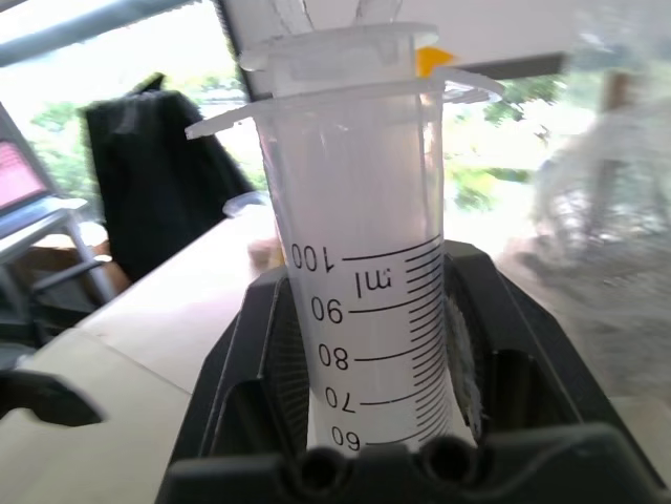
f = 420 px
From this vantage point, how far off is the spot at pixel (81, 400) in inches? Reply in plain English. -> Roughly 7.9 in from the viewpoint.
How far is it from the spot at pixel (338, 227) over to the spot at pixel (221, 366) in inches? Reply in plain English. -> ~1.2 in
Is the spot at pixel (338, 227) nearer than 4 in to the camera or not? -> Yes
